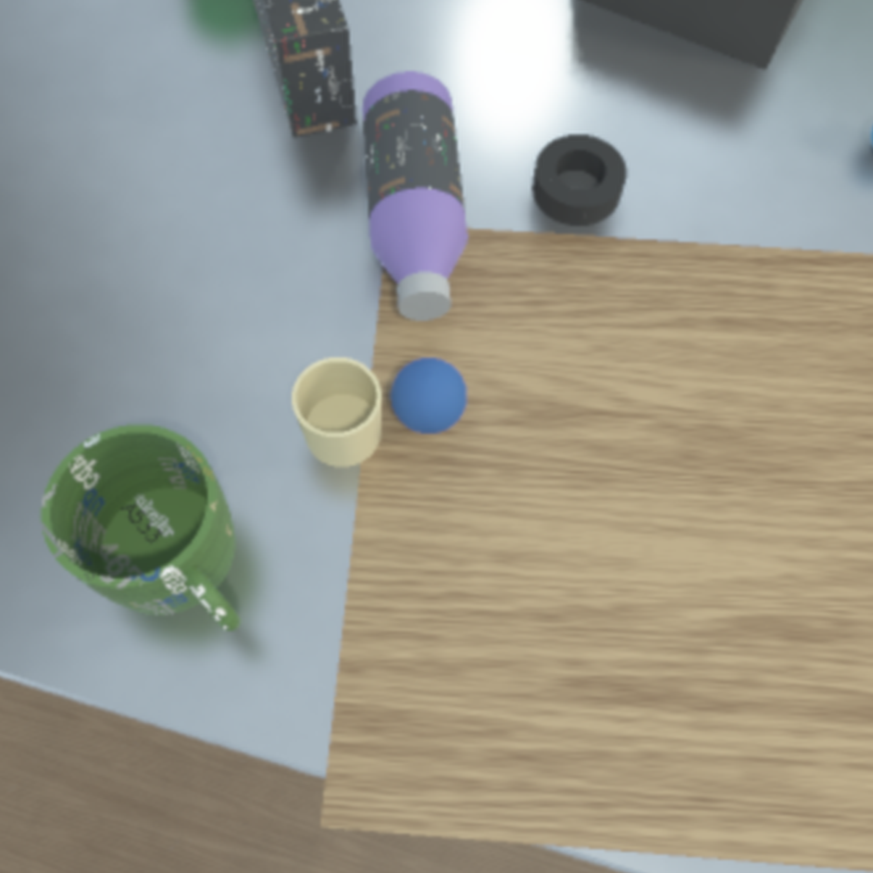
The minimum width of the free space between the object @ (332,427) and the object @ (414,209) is 5 centimeters.
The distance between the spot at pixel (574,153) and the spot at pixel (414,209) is 14 centimeters.
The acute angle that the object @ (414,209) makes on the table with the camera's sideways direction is 85 deg.
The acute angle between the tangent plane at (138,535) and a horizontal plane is 0 deg.
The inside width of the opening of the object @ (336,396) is 4 centimeters.
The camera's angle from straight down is 25 deg.
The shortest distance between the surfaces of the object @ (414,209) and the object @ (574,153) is 5 centimeters.
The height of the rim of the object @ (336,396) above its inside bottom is 4 centimeters.
